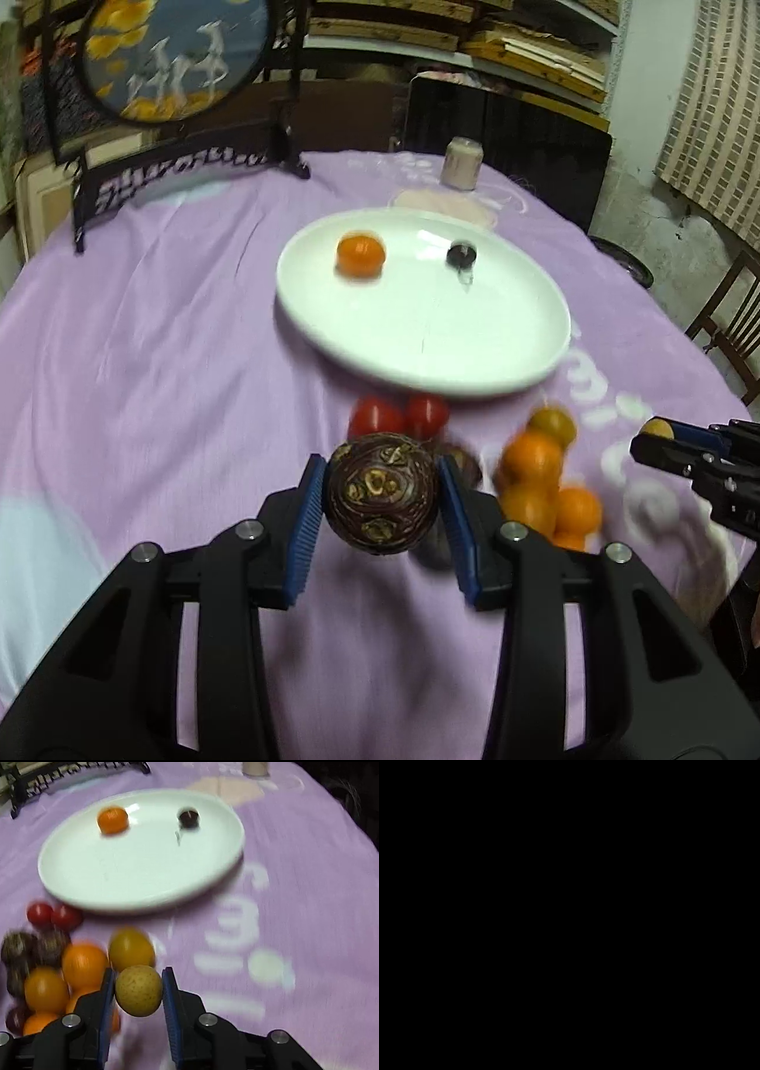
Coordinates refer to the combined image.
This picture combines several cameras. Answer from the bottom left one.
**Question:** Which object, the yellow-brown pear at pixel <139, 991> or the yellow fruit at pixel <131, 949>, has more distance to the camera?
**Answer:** The yellow fruit

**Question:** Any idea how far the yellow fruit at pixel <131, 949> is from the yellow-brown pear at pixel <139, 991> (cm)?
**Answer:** 7.5 cm

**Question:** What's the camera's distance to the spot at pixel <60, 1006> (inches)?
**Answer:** 5.8 in

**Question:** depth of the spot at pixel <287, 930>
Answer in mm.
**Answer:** 208 mm

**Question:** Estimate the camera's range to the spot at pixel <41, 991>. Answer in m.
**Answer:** 0.138 m

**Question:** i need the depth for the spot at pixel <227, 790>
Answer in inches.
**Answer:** 16.2 in

